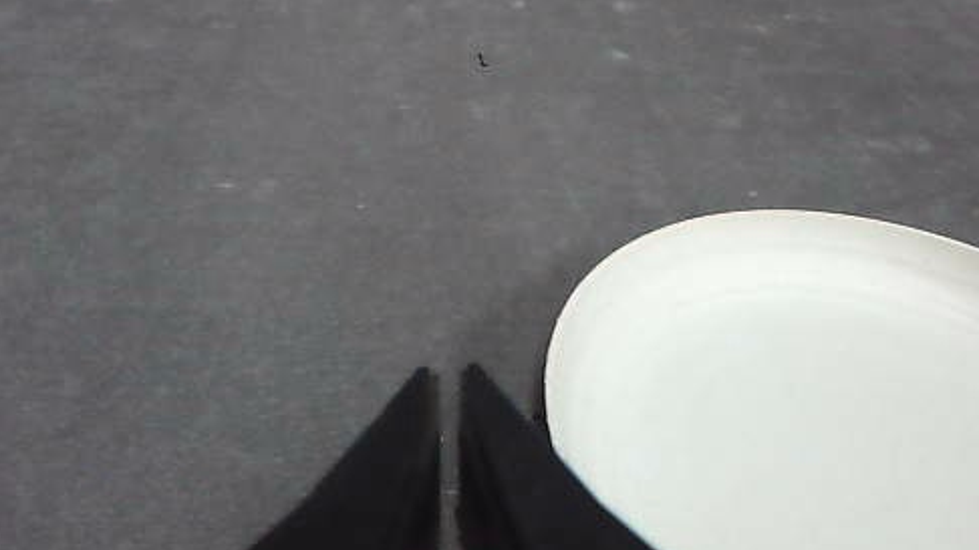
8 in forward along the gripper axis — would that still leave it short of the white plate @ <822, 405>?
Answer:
no
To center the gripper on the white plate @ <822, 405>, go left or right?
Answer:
right
